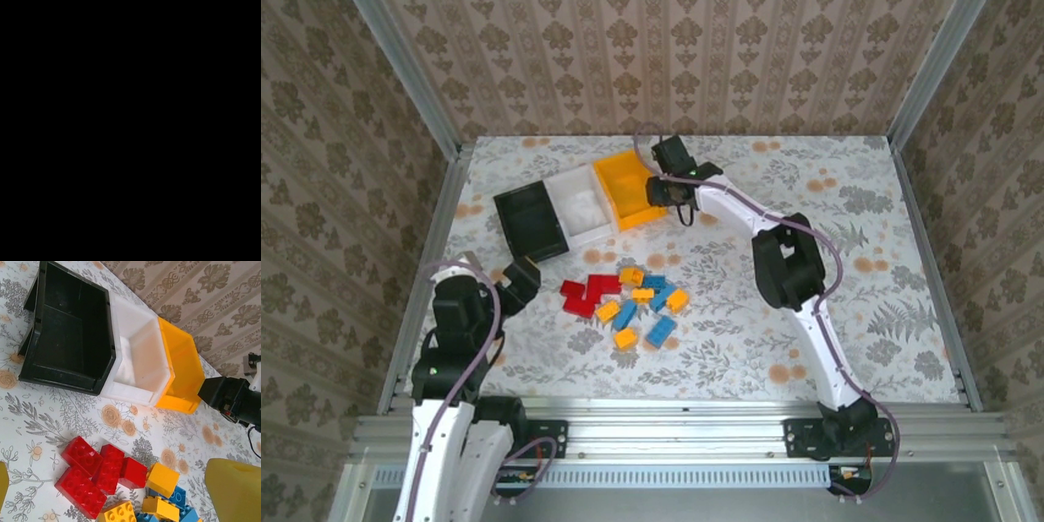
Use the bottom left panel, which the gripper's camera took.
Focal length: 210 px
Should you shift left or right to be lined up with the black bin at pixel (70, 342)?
left
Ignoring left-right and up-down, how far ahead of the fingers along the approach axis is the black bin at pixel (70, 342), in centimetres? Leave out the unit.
30.6
